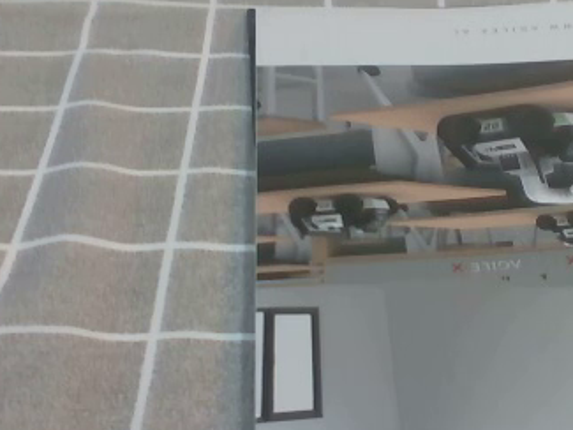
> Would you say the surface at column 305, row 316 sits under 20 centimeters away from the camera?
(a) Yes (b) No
(b) No
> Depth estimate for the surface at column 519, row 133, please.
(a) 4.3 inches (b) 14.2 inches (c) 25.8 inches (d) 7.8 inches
(b) 14.2 inches
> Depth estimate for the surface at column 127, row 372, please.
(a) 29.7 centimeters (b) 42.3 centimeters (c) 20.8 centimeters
(a) 29.7 centimeters
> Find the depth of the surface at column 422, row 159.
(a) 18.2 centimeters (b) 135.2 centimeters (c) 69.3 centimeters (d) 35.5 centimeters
(d) 35.5 centimeters
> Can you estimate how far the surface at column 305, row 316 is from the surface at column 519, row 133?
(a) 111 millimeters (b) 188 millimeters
(a) 111 millimeters
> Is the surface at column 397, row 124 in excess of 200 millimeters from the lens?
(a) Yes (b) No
(a) Yes
